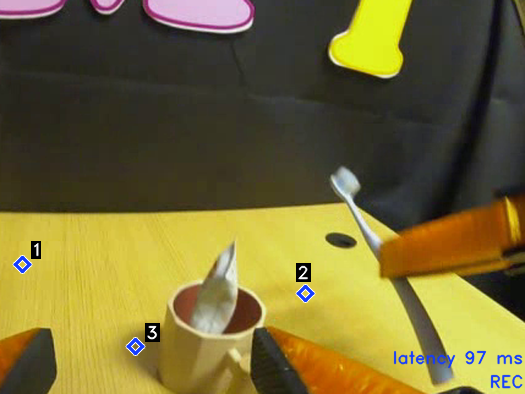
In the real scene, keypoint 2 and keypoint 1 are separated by 35.8 cm, point to point.
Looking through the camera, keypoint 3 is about 34.3 cm away.
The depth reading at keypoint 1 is 40.4 cm.
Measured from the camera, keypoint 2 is 49.7 cm away.
